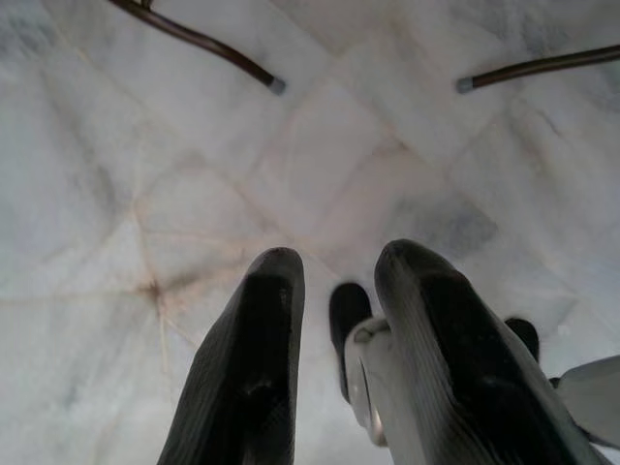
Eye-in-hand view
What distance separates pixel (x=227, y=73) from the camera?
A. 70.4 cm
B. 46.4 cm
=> A
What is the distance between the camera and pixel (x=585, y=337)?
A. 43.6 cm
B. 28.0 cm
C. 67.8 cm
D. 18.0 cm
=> C
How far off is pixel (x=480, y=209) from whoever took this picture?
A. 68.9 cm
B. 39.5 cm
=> A
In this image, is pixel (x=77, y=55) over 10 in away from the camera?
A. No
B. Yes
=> B
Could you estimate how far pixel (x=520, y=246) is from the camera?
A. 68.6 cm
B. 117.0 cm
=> A
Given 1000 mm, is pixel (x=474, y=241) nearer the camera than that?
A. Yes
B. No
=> A
